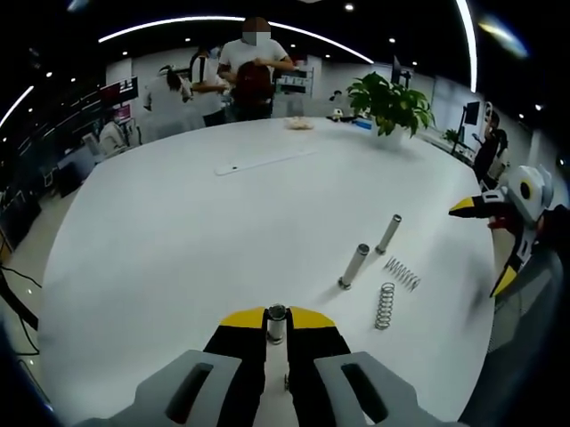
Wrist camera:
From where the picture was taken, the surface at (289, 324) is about 9.2 centimeters away.
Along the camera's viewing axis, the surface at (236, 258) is 21.4 centimeters out.
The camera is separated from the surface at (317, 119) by 111.9 centimeters.
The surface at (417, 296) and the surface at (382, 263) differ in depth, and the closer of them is the surface at (417, 296).
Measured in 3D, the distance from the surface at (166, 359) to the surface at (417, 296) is 27.7 centimeters.
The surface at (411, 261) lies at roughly 21.4 centimeters from the camera.
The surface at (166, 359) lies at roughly 11.1 centimeters from the camera.
